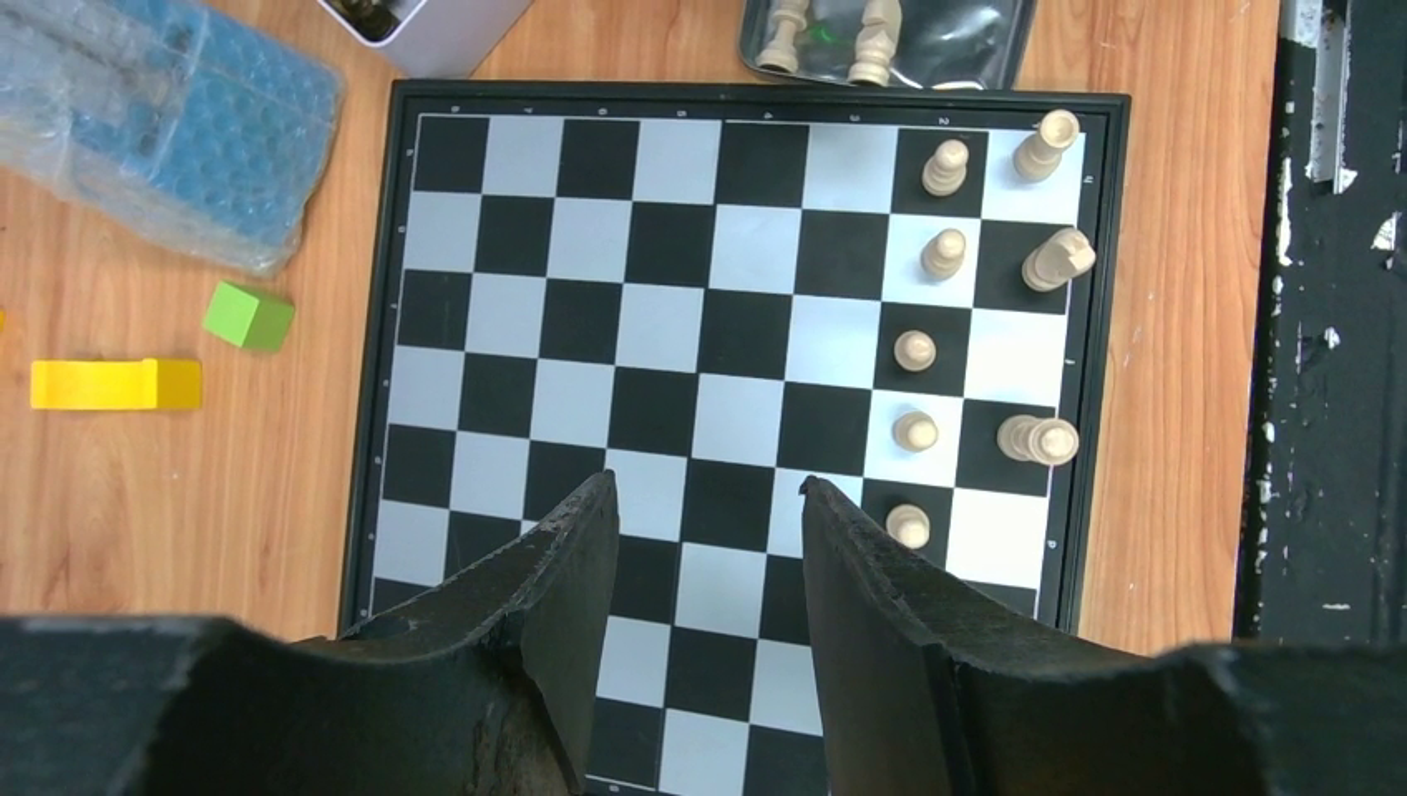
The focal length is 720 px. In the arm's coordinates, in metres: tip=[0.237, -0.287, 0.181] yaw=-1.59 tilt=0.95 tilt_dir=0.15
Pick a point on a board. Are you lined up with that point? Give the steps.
Board: at (652, 286)
Going straight down, the gripper lands at: (791, 462)
Offset right in the picture ≈ -0.058 m
Offset up in the picture ≈ 0.074 m
Picture right, in the arm's axes = (cos(yaw), sin(yaw)) = (cos(-1.59), sin(-1.59)) = (-0.019, -1.000)
Picture up, in the arm's axes = (-sin(yaw), cos(yaw)) = (1.000, -0.019)
Move = offset right × picture right + offset up × picture up = -0.058 × (-0.019, -1.000) + 0.074 × (1.000, -0.019) = (0.075, 0.057) m
New position = tip + move = (0.237, -0.287) + (0.075, 0.057) = (0.312, -0.230) m
Distance to move = √(0.075² + 0.057²) = 0.094 m
Lined up (within 0.02 m)? 0.094 ≥ 0.02, so no
